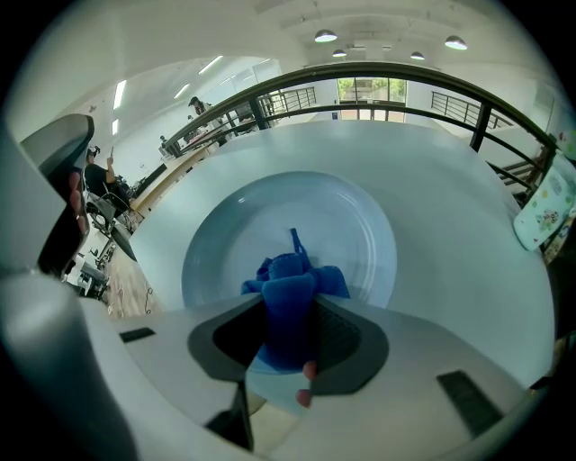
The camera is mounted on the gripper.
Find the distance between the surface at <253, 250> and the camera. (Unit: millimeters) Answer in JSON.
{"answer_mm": 177}
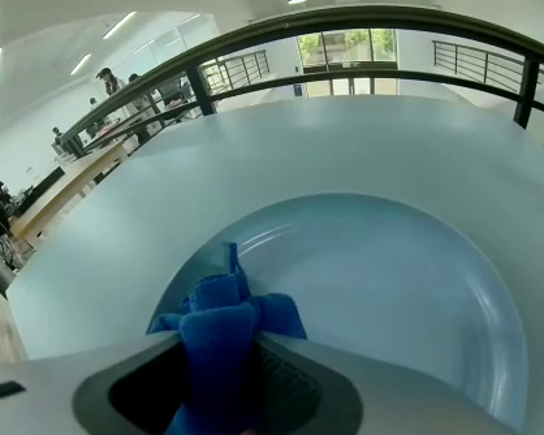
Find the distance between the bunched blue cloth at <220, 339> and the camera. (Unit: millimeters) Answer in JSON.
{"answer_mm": 78}
